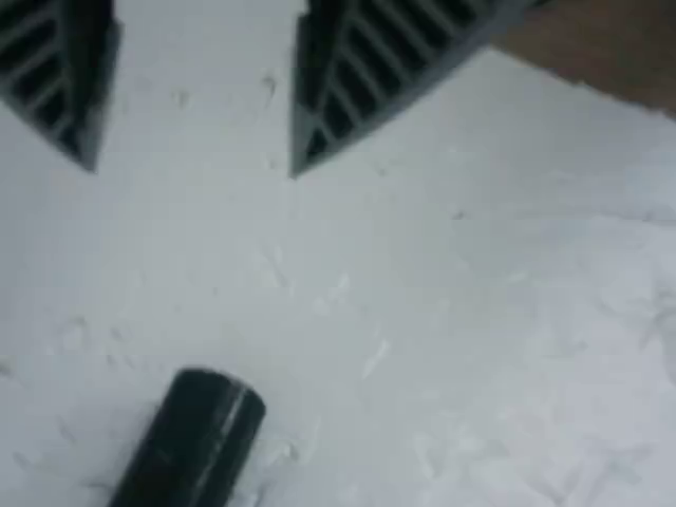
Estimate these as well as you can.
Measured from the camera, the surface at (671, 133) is 0.18 m away.
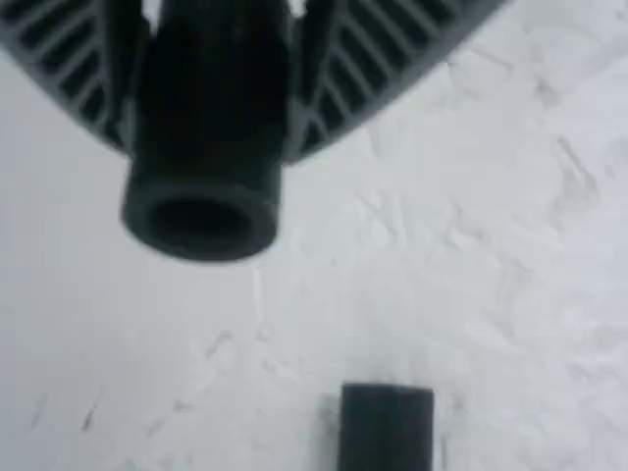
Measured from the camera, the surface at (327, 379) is 0.20 m away.
